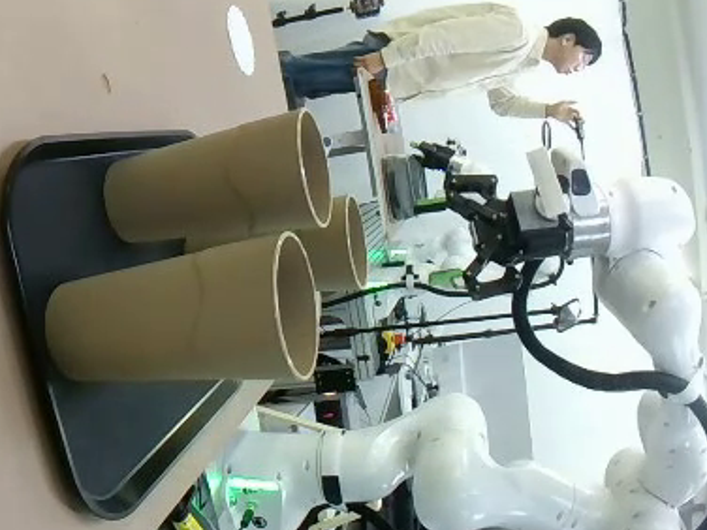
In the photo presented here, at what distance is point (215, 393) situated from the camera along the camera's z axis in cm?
65.1

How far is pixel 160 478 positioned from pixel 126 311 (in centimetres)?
17.7

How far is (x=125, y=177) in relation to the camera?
0.48 metres

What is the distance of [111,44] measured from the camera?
523 mm

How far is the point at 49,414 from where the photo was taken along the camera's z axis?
15.30 inches

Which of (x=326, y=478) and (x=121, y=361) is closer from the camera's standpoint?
(x=121, y=361)

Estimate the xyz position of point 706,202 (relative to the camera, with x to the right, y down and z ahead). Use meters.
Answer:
(2.404, -0.467, 4.229)

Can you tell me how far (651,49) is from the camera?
4.22 m

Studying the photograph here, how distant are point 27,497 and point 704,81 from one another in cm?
464.3

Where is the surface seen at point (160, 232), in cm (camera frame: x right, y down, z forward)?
(-14.3, -2.6, 49.6)

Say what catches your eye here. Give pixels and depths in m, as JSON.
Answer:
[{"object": "cups", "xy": [204, 260], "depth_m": 0.384}]

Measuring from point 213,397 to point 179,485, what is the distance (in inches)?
4.35

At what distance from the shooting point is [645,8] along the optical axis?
13.684 feet

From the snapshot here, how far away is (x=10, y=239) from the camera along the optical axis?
35.7cm

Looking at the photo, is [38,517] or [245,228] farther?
[245,228]

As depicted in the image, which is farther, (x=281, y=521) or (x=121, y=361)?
(x=281, y=521)

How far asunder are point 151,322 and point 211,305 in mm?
39

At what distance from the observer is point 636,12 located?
4.18 m
